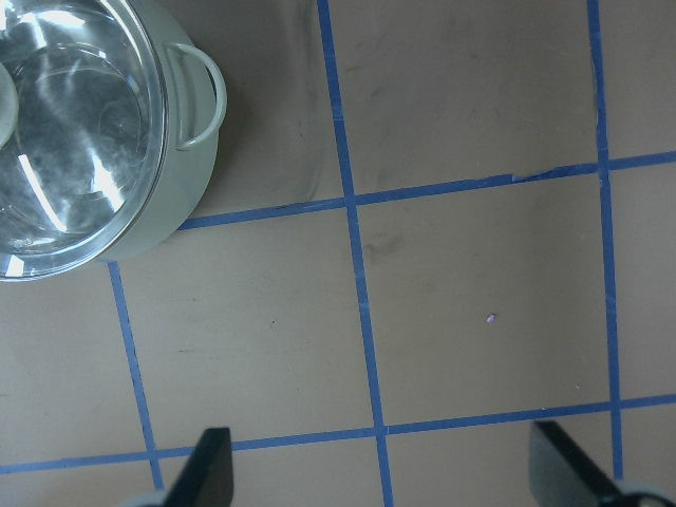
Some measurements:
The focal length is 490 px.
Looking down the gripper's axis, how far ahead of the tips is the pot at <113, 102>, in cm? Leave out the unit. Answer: 26.6
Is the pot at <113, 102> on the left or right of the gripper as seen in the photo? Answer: left
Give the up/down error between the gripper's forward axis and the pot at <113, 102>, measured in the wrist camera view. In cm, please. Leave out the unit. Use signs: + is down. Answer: -16.1
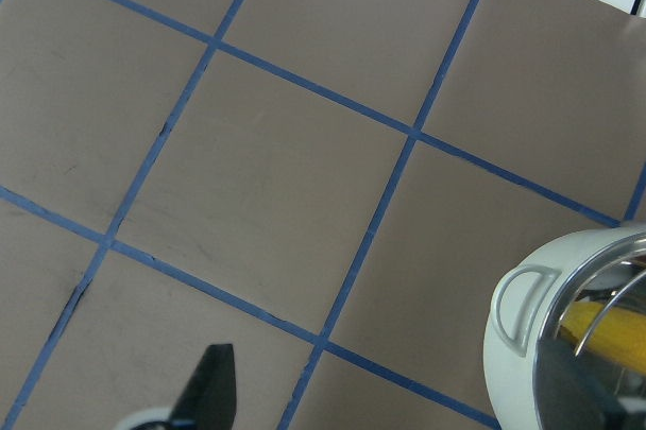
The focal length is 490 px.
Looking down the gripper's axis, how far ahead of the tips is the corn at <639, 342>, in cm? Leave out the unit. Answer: 24.2
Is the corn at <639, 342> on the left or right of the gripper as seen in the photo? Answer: right
